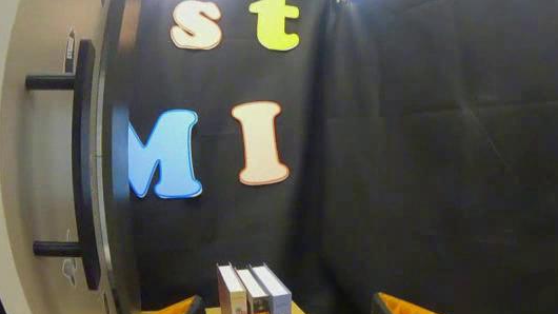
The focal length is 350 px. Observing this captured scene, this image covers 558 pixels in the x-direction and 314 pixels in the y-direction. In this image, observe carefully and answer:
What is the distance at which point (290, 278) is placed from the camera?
1063 millimetres

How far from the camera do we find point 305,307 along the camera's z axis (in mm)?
1072

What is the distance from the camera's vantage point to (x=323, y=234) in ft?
3.590

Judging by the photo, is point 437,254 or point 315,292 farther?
point 315,292

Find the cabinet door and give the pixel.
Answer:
(33, 184)

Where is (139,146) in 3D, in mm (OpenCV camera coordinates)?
(-407, -31, 927)

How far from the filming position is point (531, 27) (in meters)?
0.556

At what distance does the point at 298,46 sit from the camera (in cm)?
113.0

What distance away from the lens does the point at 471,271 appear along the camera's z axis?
673mm

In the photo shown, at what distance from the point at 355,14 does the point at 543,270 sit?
41.56 inches

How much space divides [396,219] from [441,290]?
0.258 meters

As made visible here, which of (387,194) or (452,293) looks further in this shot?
(387,194)

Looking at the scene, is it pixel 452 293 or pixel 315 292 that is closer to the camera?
pixel 452 293

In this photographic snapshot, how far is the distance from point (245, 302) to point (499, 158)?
2.080ft

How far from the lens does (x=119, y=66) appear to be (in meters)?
0.438

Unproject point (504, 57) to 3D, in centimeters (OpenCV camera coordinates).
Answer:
(52.2, -26.0, 62.5)

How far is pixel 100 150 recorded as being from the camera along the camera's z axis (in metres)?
0.407

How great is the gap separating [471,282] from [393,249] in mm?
257
